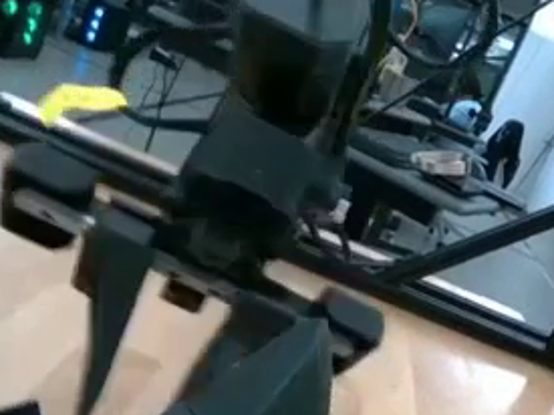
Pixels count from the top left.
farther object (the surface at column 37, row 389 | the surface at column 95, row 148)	the surface at column 95, row 148
